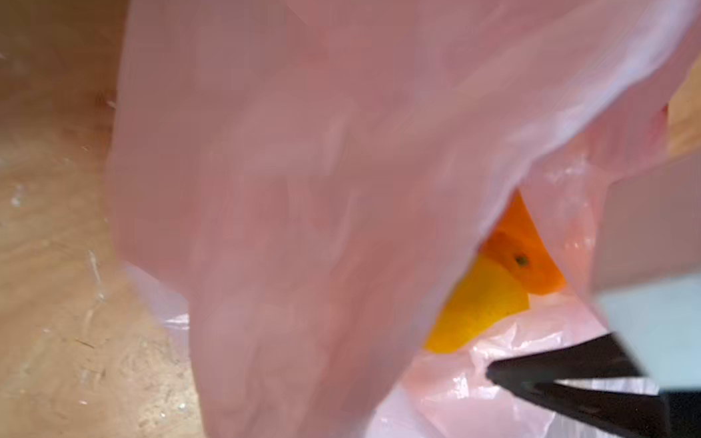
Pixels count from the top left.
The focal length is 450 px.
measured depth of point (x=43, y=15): 7 inches
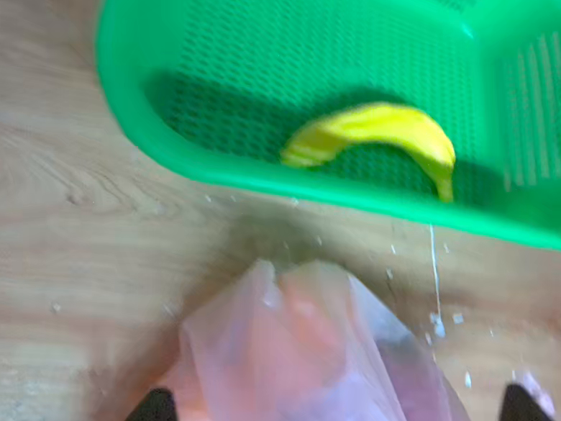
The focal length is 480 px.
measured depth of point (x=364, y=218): 15 inches
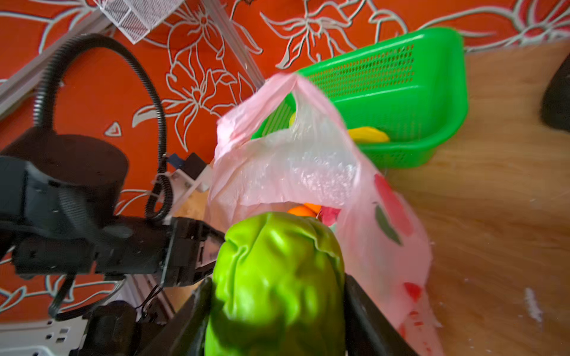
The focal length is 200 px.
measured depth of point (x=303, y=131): 9 inches
